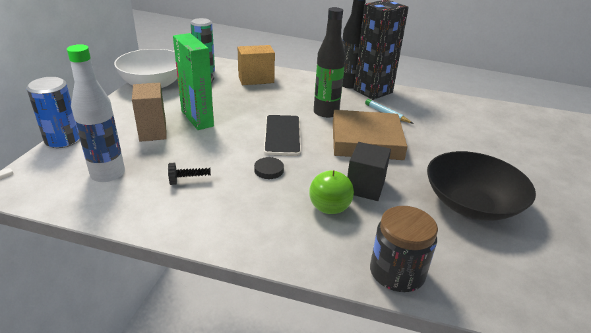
The bowl near (148, 66) from the bolt near (185, 172), distance? Answer: 493mm
The bolt near (185, 172) is it farther from camera than the bowl near (148, 66)? Answer: No
Depth to the box near (149, 111), please. Answer: 867mm
Of the can near (53, 111) and the surface at (166, 100), which one is farther from the camera? Answer: The surface at (166, 100)
From the camera's point of view, which is nearer: the surface at (375, 172) or the surface at (419, 102)? Answer: The surface at (375, 172)
The can near (53, 111) and the box near (149, 111): distance? Answer: 167mm
Estimate, in the real 3D scene, the distance from the surface at (85, 95) to the surface at (375, 172). Answer: 479mm
Please report the distance between the lens and the surface at (85, 95). Answer: 702mm
